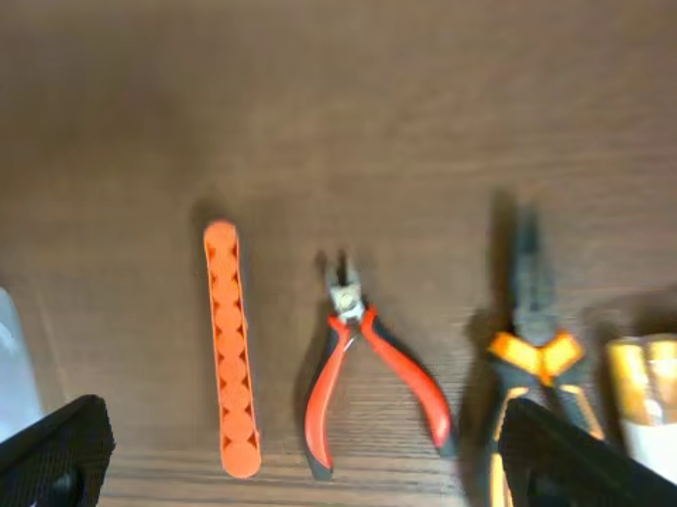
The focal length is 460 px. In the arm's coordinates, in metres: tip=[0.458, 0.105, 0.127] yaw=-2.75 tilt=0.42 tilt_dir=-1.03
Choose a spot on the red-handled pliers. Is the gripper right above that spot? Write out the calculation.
Red-handled pliers: pixel (356, 318)
Where the gripper would land: (319, 318)
Offset right in the image ~ 0.018 m
Offset up in the image ~ 0.000 m
Image right, in the arm's axes = (cos(yaw), sin(yaw)) = (cos(-2.75), sin(-2.75)) = (-0.924, -0.382)
Image up, in the arm's axes = (-sin(yaw), cos(yaw)) = (0.382, -0.924)
Move = offset right * image right + offset up * image up = 0.018 * (-0.924, -0.382) + 0.000 * (0.382, -0.924) = (-0.017, -0.007) m
Target = tip + move = (0.458, 0.105) + (-0.017, -0.007) = (0.441, 0.098) m
Distance to move = sqrt((-0.017)**2 + (-0.007)**2) = 0.018 m
Lined up (within 0.02 m)? 0.018 < 0.02, so yes
